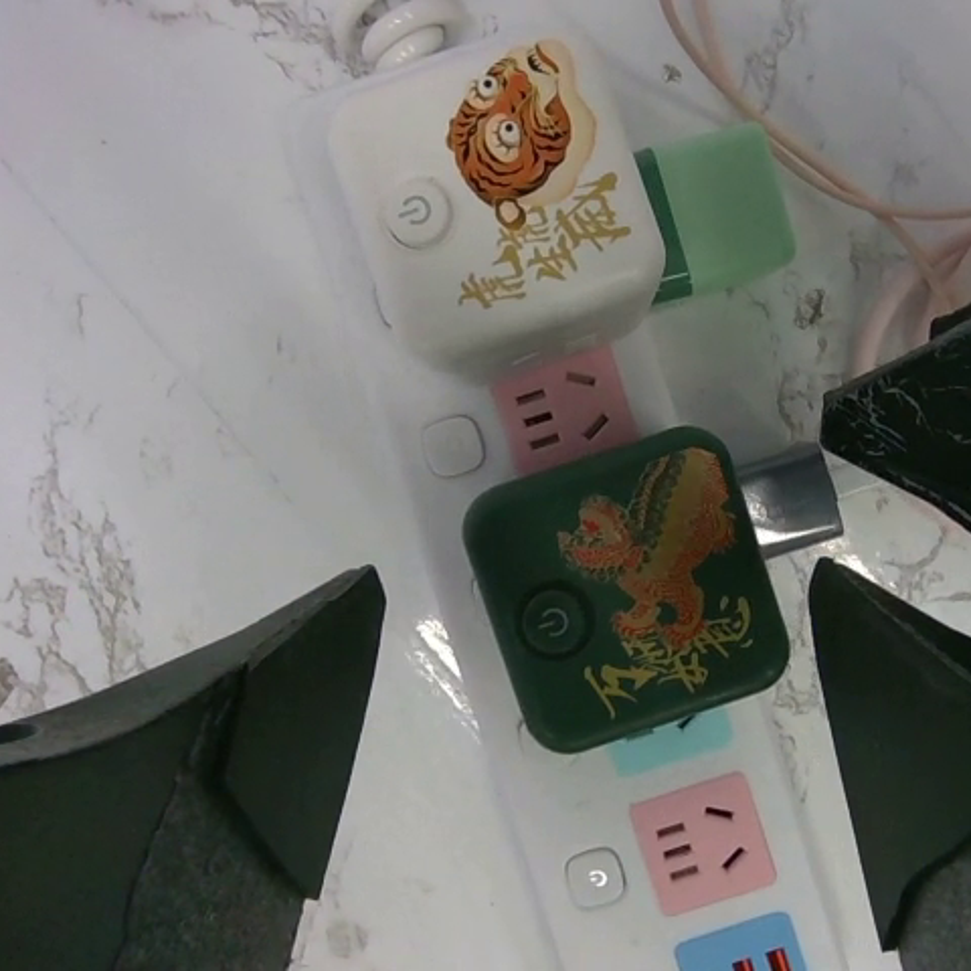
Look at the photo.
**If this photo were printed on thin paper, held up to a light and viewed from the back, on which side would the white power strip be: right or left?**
Left.

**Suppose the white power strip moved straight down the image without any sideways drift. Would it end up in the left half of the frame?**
No.

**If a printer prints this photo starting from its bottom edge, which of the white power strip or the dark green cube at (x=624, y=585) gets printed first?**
The white power strip.

